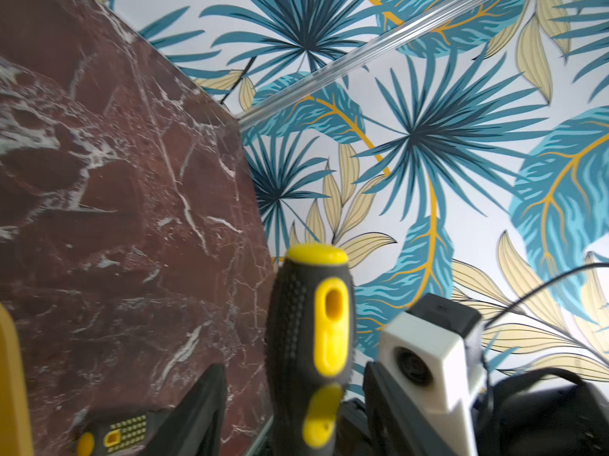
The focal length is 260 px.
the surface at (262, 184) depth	32.4 inches
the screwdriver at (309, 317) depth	2.5 inches
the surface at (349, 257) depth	28.6 inches
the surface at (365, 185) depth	28.6 inches
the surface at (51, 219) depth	9.8 inches
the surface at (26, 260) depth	8.7 inches
